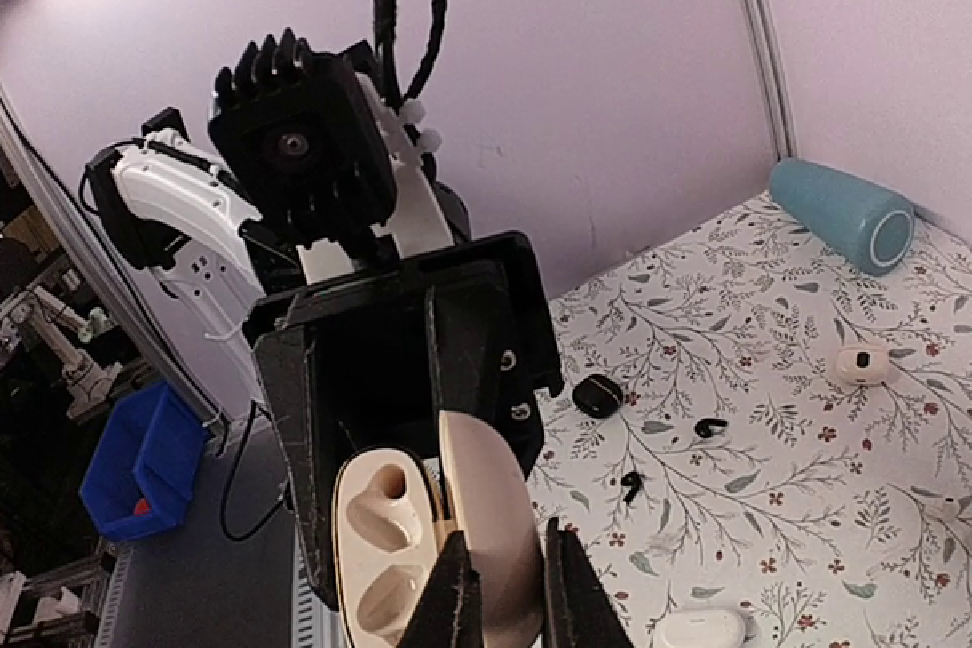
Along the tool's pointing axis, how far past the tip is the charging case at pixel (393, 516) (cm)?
1.2 cm
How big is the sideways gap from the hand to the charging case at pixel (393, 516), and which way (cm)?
left by 2.5 cm
